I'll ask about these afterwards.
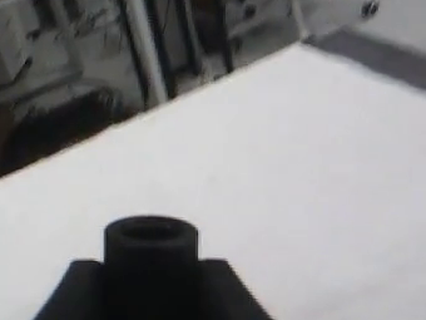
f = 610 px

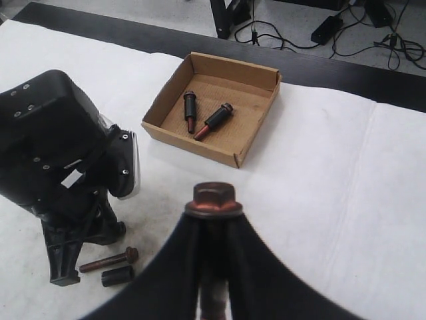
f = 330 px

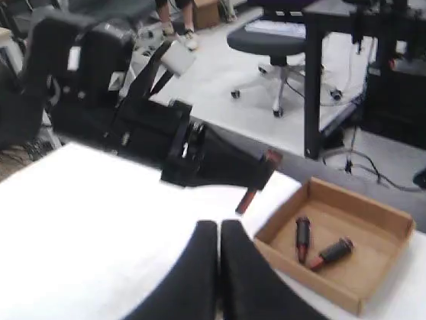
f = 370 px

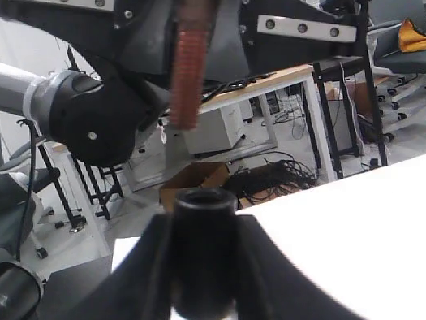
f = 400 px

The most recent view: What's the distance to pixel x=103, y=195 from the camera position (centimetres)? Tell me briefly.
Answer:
The depth at pixel x=103, y=195 is 293 cm.
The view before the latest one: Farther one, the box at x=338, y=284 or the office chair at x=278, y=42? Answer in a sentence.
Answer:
Of the box at x=338, y=284 and the office chair at x=278, y=42, the camera is farther from the office chair.
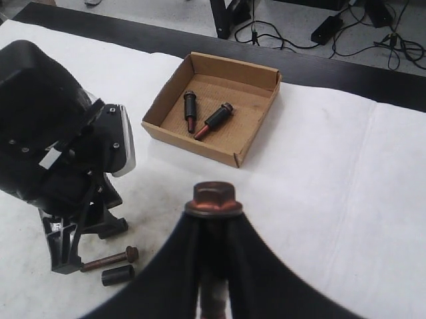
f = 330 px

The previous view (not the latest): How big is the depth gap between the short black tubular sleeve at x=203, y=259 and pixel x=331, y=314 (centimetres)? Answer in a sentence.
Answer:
The depth of the short black tubular sleeve at x=203, y=259 minus the depth of pixel x=331, y=314 comes out to 4 cm.
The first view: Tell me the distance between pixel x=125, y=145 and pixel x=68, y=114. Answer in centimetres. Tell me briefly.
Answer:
The distance of pixel x=125, y=145 from pixel x=68, y=114 is about 147 cm.
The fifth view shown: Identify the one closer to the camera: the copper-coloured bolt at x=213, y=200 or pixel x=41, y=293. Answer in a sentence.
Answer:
Weighing the copper-coloured bolt at x=213, y=200 against pixel x=41, y=293 for camera distance, the nearer is the copper-coloured bolt at x=213, y=200.
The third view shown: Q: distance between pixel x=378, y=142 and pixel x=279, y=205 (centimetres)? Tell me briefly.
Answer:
The distance separating pixel x=378, y=142 and pixel x=279, y=205 is roughly 140 cm.
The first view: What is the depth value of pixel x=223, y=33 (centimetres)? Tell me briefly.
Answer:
The distance from the camera to pixel x=223, y=33 is 236 cm.
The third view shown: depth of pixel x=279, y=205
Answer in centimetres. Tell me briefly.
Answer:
The picture puts pixel x=279, y=205 at a depth of 61 cm.
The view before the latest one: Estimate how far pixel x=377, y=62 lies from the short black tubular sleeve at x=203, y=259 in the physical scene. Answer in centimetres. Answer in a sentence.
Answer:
Between the short black tubular sleeve at x=203, y=259 and pixel x=377, y=62, the distance is 261 cm.
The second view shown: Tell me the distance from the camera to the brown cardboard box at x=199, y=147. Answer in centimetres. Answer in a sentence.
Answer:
The brown cardboard box at x=199, y=147 sits 44 cm from the camera.
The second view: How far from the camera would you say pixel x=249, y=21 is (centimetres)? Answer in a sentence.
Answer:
The estimated depth of pixel x=249, y=21 from the camera is 173 cm.
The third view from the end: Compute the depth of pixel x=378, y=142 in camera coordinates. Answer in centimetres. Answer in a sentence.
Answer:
From where the picture was taken, pixel x=378, y=142 is about 181 cm away.
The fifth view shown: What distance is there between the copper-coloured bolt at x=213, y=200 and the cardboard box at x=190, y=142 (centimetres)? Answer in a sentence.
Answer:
Between the copper-coloured bolt at x=213, y=200 and the cardboard box at x=190, y=142, the distance is 34 cm.
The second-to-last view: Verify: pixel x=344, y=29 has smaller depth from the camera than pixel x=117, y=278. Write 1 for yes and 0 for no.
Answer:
0
